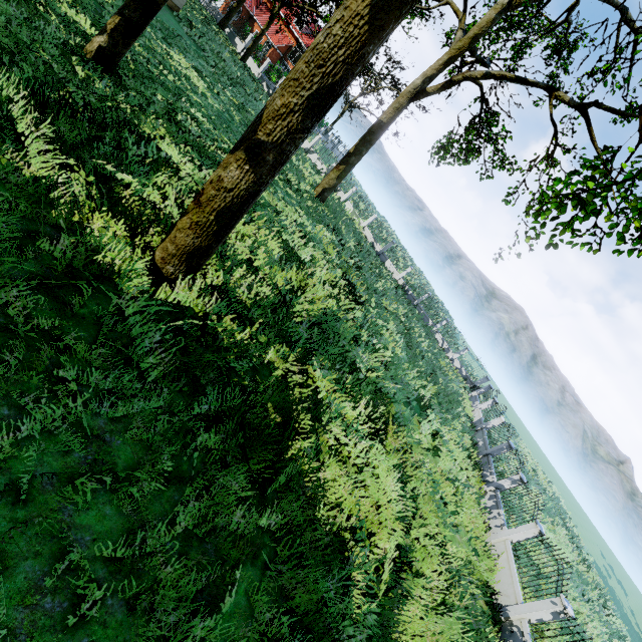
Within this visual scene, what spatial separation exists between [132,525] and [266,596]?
2.49 metres

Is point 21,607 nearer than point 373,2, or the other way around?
point 21,607

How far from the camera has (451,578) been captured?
923 cm

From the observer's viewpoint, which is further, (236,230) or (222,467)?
(236,230)

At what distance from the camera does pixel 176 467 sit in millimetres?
4867

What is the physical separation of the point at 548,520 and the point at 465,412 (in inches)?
425

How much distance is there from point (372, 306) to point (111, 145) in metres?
15.0

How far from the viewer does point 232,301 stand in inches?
314

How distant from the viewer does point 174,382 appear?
596cm

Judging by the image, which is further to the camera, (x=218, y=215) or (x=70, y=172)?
(x=70, y=172)

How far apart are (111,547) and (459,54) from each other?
87.6 ft

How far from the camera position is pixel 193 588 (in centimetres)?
434

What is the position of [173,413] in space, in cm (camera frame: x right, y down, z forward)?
(-258, 162, 560)

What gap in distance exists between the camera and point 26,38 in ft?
26.6

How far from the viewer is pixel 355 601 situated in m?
6.33

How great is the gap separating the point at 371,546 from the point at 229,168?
29.1ft

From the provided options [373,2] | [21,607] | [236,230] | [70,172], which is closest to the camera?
[21,607]

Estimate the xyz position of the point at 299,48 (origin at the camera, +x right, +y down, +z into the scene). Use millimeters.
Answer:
(-3288, -41520, 48938)

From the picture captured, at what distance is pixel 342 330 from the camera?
41.5ft

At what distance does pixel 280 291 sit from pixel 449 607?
10355 millimetres

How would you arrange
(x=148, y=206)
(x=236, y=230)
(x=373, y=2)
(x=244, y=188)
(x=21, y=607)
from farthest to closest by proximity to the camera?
(x=236, y=230), (x=148, y=206), (x=244, y=188), (x=373, y=2), (x=21, y=607)

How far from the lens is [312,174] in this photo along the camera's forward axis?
25.6 metres

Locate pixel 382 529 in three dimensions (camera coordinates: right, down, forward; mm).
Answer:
(1613, 5441, 8391)
